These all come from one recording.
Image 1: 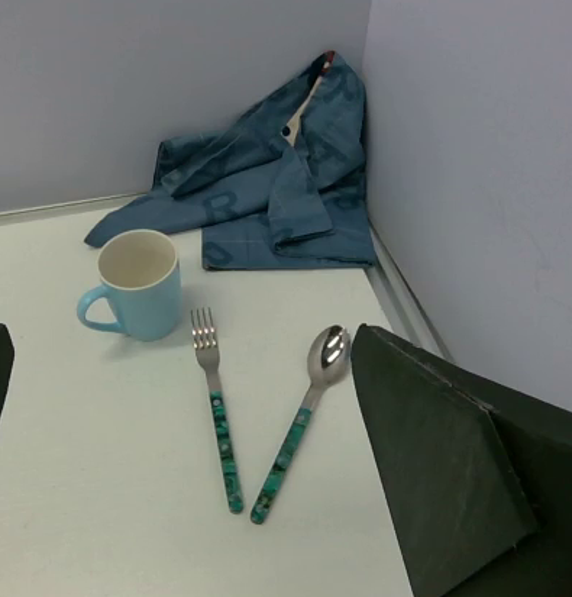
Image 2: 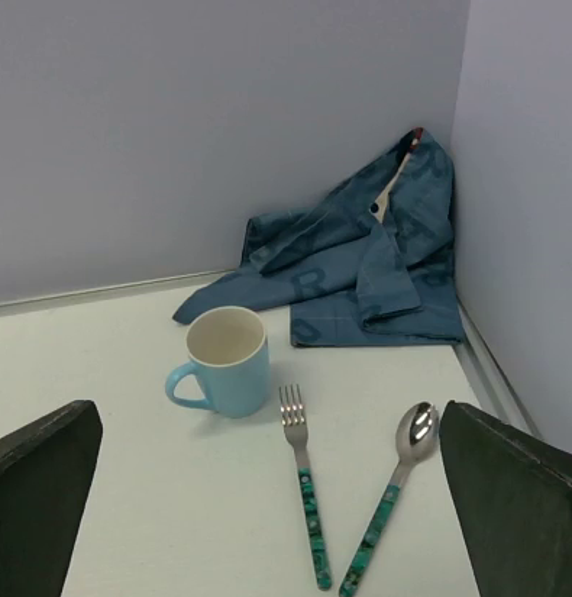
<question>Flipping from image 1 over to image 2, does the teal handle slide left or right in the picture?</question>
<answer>right</answer>
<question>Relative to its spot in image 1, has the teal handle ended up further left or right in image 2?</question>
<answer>right</answer>
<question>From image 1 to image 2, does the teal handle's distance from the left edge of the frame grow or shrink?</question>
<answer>grow</answer>
